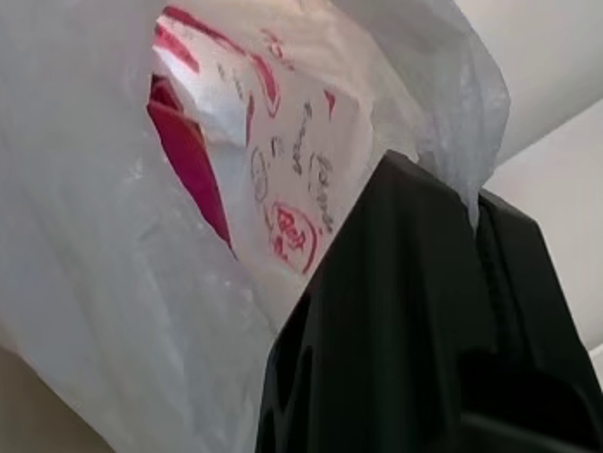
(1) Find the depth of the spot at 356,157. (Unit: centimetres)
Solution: 13.1 cm.
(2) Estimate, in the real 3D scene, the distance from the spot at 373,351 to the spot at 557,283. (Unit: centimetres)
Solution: 2.4 cm.
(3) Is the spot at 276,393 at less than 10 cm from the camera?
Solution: Yes.
